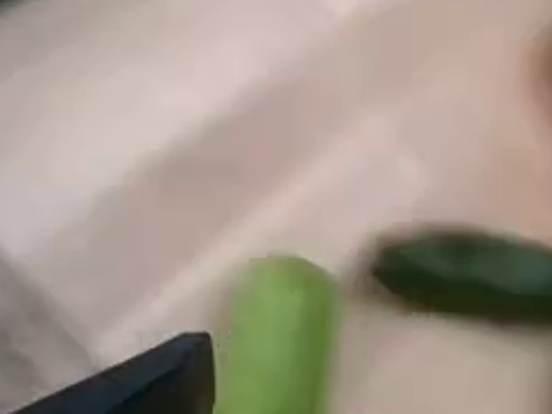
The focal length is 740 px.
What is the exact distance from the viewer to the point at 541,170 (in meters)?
0.39

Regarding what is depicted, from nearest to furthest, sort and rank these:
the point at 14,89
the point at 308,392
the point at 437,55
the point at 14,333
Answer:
the point at 308,392 → the point at 14,333 → the point at 14,89 → the point at 437,55

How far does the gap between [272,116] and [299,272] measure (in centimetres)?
10.0

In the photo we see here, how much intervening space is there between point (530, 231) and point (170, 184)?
0.613 feet

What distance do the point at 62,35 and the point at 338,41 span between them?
0.441 ft

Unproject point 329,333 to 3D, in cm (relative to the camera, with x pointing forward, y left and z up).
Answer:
(30.3, -2.3, -5.3)

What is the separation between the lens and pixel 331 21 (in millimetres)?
400

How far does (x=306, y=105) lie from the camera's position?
0.38 metres

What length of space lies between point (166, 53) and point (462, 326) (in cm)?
19.8

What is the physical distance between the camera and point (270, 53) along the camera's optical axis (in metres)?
0.39

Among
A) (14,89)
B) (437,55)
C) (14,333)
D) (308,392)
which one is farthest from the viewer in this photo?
(437,55)

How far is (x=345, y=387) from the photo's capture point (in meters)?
0.34

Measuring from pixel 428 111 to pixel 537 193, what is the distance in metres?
0.07

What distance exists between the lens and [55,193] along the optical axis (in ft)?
1.15

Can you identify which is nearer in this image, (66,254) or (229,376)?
(229,376)

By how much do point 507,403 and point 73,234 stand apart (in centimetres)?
21.8

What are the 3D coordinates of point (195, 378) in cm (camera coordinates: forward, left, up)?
(10.0, 1.0, -2.3)

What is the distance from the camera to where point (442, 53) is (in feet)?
1.33

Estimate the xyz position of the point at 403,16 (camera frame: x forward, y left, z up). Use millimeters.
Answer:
(410, -72, 107)

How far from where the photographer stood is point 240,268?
1.139 ft

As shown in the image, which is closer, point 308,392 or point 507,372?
point 308,392

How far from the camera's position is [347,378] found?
0.34 meters

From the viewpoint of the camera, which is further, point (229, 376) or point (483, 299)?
point (483, 299)
